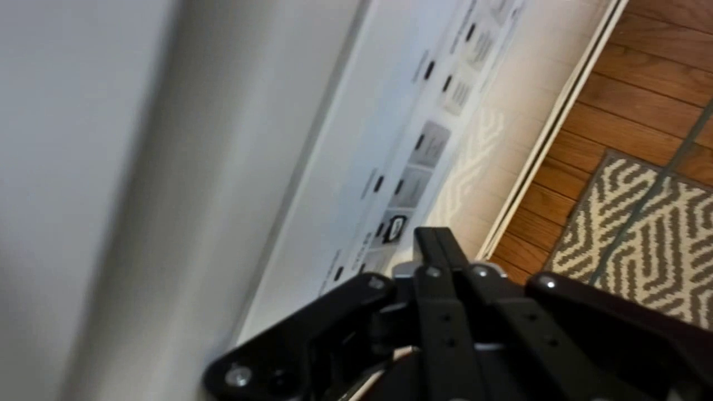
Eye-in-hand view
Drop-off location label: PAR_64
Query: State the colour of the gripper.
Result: The gripper is black.
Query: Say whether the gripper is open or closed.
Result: The gripper looks closed.
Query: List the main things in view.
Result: White appliance with a control panel, black gripper, wood floor, patterned rug
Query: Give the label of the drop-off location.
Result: The drop-off location label is PAR_64.
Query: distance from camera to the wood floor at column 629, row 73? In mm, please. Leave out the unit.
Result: 742
